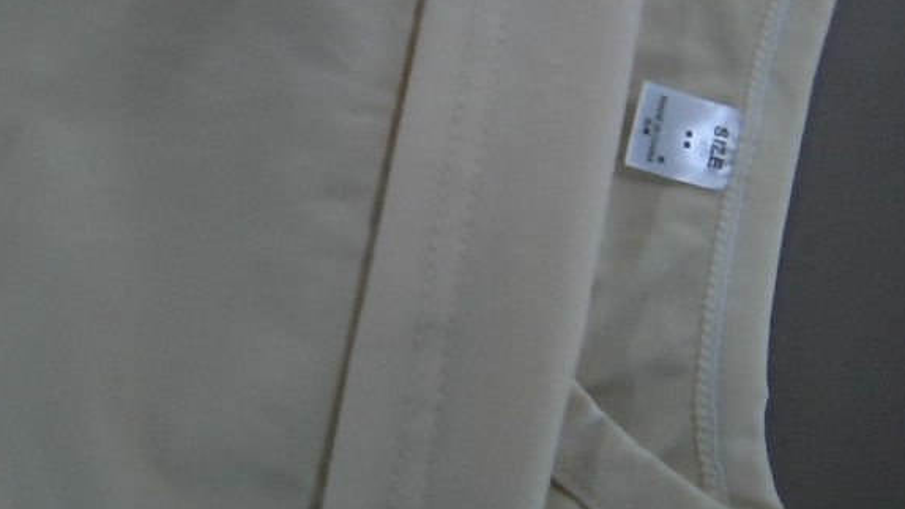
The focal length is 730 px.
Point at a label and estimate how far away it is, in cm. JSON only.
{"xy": [685, 134], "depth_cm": 17.3}
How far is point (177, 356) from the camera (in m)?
0.152
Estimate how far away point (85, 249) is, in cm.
15.2
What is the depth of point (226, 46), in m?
0.160
